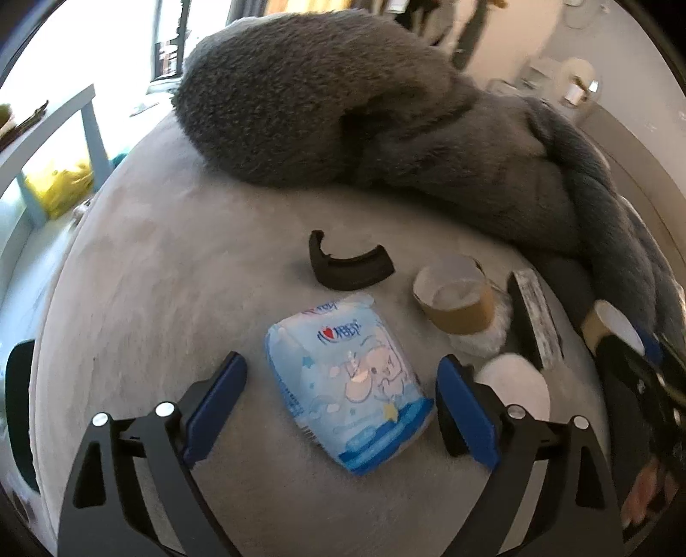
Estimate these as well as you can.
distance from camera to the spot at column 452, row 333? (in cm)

~13.8 centimetres.

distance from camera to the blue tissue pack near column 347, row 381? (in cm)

~9.6 centimetres.

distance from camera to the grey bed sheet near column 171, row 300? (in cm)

~10.6 centimetres.

